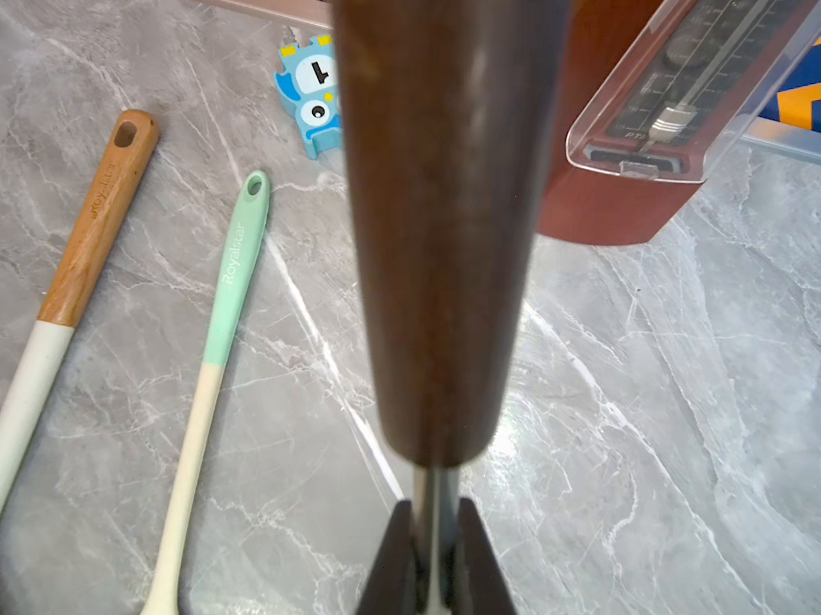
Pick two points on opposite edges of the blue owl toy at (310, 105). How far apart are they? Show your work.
Real size ≈ 6.6 cm
Endpoints: (301, 47), (318, 153)
Apparent size = √((318 - 301)² + (153 - 47)²) = 107 px
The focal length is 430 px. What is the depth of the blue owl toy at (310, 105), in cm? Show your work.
Distance from the camera = focal length × real size / apparent size = 430 × 6.6 / 107 = 26.5 cm
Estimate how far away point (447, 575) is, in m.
0.080
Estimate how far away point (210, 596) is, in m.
0.214
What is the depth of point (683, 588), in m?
0.238
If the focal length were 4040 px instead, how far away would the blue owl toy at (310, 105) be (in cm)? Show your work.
Distance from the camera = focal length × real size / apparent size = 4040 × 6.6 / 107 = 249.2 cm
